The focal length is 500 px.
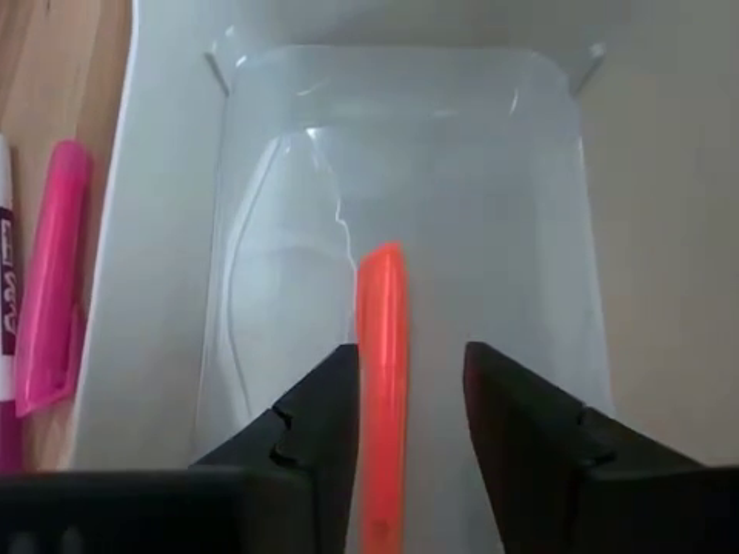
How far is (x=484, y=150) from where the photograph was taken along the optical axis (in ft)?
0.55

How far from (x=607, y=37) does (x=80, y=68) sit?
0.18 m

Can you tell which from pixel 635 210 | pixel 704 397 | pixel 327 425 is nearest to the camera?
pixel 327 425

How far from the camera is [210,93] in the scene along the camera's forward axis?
153mm

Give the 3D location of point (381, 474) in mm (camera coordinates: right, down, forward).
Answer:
(3, 49, 122)

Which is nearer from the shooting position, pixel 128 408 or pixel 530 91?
pixel 128 408

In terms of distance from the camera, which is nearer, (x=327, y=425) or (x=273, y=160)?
(x=327, y=425)

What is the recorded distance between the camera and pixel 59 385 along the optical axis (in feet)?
0.47

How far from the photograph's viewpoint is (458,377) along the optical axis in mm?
146

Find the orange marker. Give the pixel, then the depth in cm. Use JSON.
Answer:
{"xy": [381, 370], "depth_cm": 12.8}

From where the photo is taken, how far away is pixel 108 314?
95 mm

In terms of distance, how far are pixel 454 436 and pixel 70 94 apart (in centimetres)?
17.4

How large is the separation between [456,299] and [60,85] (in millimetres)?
159

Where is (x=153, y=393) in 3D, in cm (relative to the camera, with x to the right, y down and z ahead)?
(-4.9, 2.7, 11.4)

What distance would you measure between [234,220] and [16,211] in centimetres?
7.4

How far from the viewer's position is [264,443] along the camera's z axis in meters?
0.06

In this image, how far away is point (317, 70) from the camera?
17.6 cm

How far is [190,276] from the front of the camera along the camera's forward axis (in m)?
0.14
